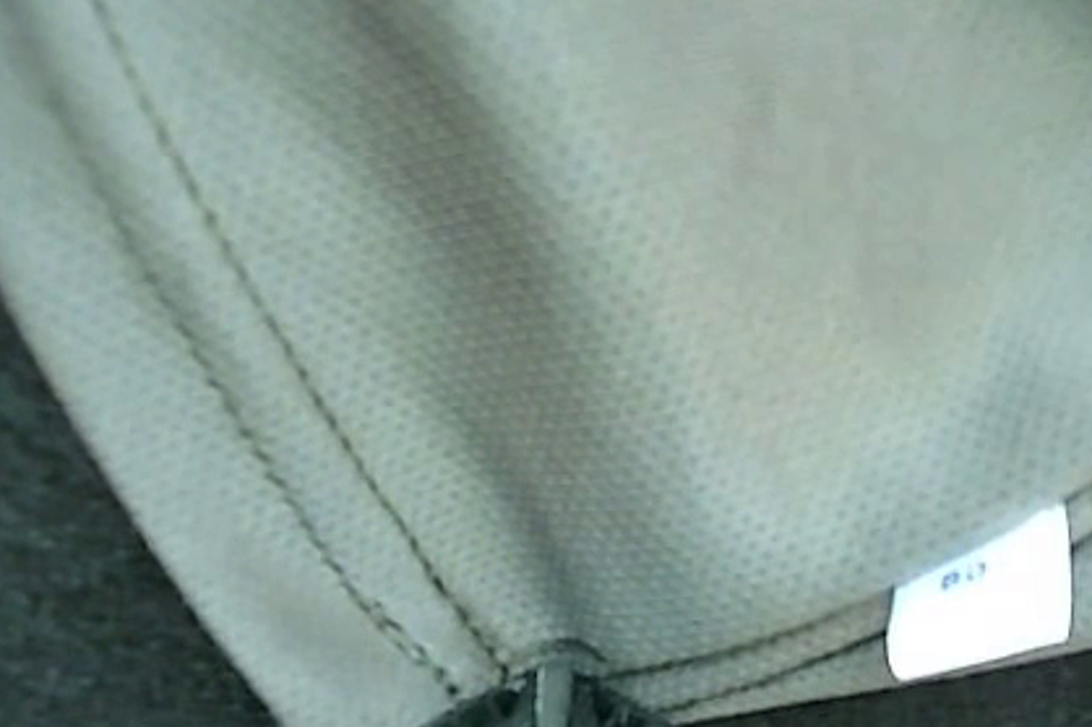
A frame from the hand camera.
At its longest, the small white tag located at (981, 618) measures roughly 2.5cm.
